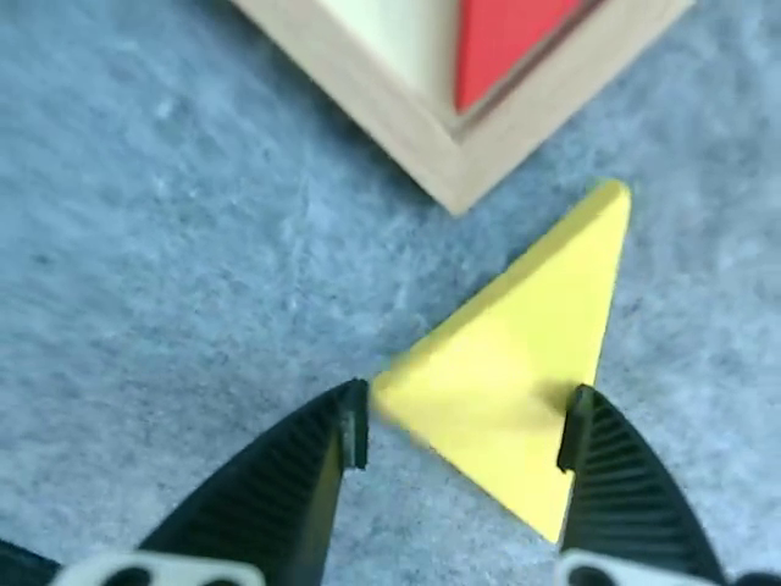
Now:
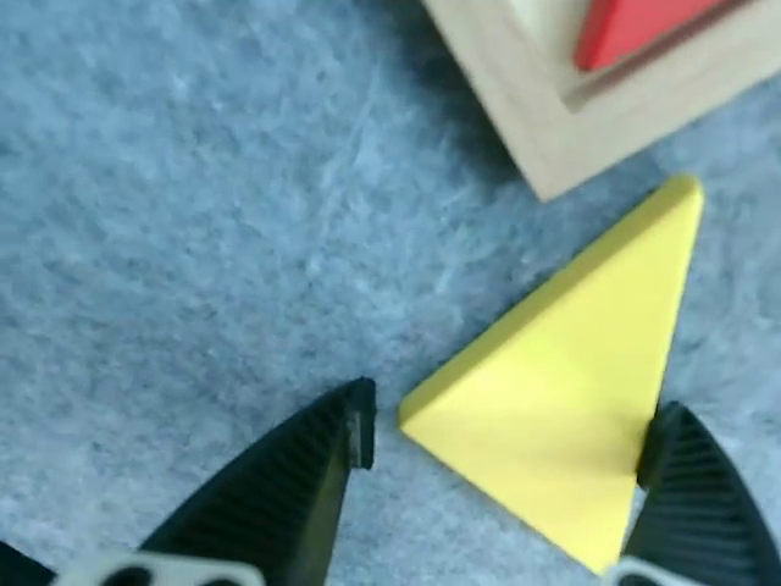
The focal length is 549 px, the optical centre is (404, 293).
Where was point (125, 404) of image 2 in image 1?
[175, 446]
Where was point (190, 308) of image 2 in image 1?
[208, 358]
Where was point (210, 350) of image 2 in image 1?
[231, 389]
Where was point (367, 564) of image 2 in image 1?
[408, 555]
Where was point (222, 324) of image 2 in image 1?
[236, 366]
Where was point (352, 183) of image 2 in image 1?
[308, 232]
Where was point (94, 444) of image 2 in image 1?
[158, 484]
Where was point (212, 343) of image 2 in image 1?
[231, 383]
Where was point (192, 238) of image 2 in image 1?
[196, 301]
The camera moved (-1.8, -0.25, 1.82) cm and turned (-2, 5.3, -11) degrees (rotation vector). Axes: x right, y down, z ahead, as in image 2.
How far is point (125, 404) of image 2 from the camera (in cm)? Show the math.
In image 1: (175, 446)
Lens distortion: small
Without the rotation = (175, 446) rotated by (2, -5.3, 11) degrees = (91, 379)
Shift in x = 91 - 125 = -34 px
Pixels from centre = 91 - 404 = -313 px
Depth = (focal length * move right - pixels from centre * move ahead) / shift = (549 * (-1.8) - (-313) * 1.82) / (-34) = (-988.2 - (-569.66)) / (-34) = -418.54 / (-34) = 12.3 cm
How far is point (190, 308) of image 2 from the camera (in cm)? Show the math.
In image 1: (208, 358)
Lens distortion: small
Without the rotation = (208, 358) rotated by (2, -5.3, 11) degrees = (142, 296)
Shift in x = 142 - 190 = -48 px
Pixels from centre = 142 - 404 = -262 px
Depth = (focal length * move right - pixels from centre * move ahead) / shift = (549 * (-1.8) - (-262) * 1.82) / (-48) = (-988.2 - (-476.84)) / (-48) = -511.36 / (-48) = 10.7 cm
